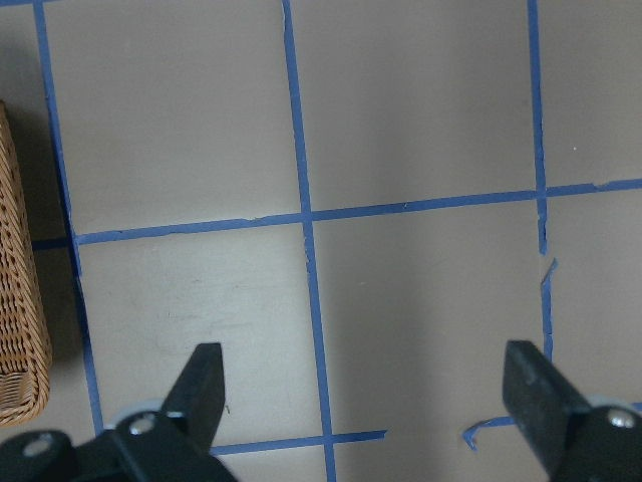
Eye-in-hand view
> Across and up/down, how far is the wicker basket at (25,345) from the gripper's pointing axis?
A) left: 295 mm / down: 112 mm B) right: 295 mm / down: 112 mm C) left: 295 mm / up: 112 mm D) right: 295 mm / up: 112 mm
A
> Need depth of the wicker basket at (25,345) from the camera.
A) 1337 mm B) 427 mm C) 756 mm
B
